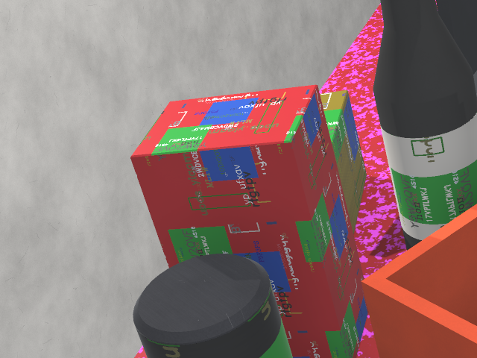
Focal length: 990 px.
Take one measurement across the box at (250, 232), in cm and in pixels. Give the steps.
Real size ≈ 11.5 cm
Edges: (164, 253), (346, 209)
Size in the image = √((346 − 164)² + (253 − 209)²) = 187 px
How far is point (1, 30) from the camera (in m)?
0.885
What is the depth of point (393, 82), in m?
0.579
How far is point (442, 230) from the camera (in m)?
0.568
